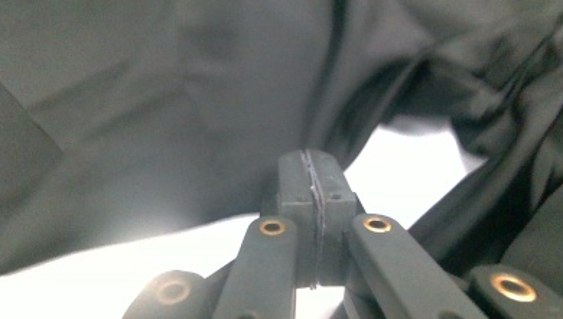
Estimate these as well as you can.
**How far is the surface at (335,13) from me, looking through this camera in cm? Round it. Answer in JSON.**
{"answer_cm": 15}

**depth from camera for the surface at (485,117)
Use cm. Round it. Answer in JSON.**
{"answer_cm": 11}

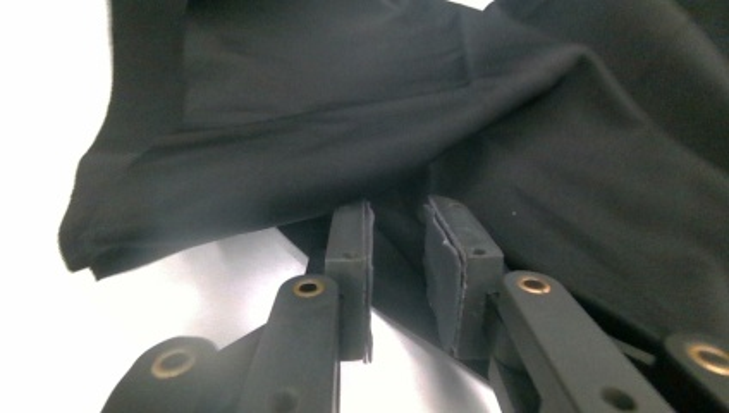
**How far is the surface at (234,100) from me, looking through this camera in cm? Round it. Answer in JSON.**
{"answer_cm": 18}

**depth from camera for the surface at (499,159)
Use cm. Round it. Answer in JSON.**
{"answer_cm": 18}

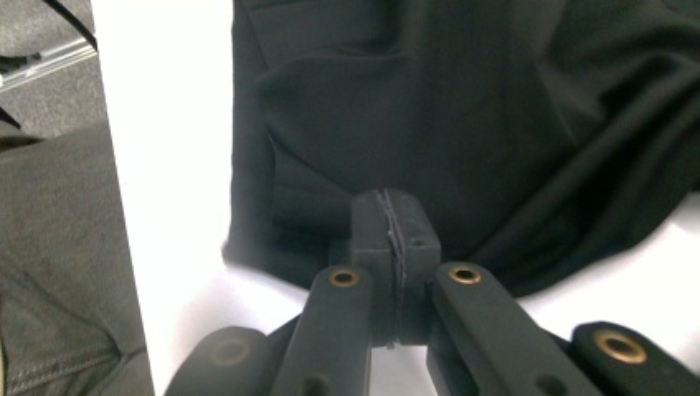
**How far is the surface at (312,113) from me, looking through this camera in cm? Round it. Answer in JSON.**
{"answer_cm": 13}

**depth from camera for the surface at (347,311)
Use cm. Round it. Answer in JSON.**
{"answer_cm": 6}

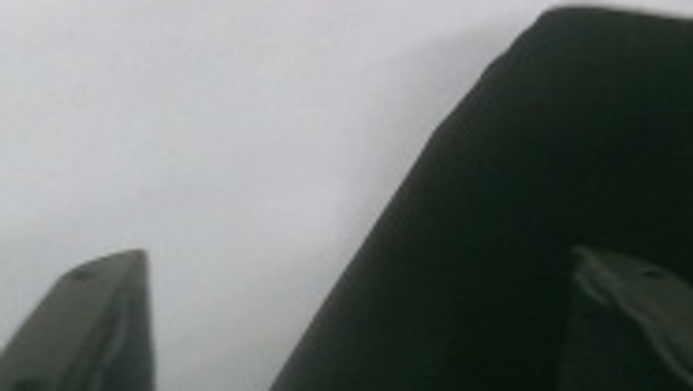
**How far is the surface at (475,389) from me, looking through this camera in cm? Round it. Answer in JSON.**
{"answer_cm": 12}

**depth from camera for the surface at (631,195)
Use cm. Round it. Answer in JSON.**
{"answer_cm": 15}

